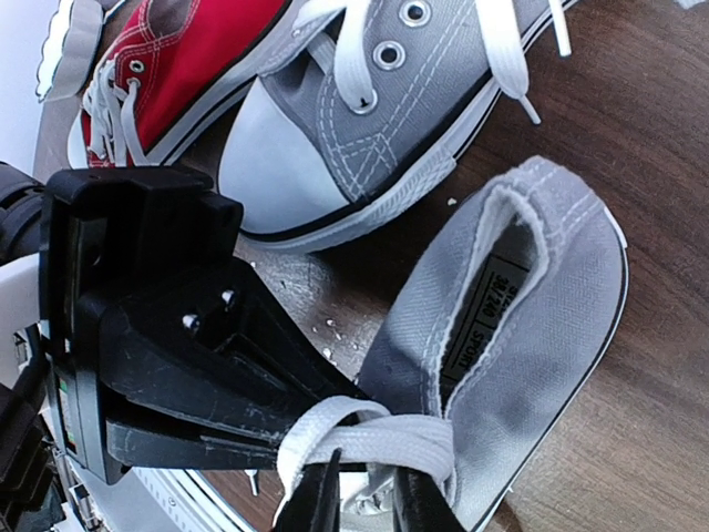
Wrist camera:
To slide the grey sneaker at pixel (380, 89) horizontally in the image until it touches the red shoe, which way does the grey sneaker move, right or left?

left

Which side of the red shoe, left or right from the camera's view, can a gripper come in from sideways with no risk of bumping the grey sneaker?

left

